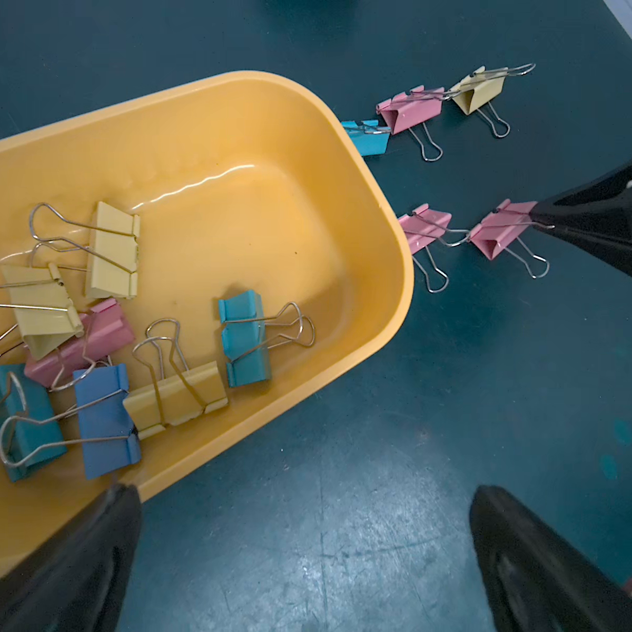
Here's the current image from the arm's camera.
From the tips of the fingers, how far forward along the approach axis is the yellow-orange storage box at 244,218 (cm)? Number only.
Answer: 18.0
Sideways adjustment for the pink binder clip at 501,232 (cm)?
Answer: 14.7 right
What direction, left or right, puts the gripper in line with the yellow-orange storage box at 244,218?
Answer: left
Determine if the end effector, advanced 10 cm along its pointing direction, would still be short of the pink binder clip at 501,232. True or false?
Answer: true
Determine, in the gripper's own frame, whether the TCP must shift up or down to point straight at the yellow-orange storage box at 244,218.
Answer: up
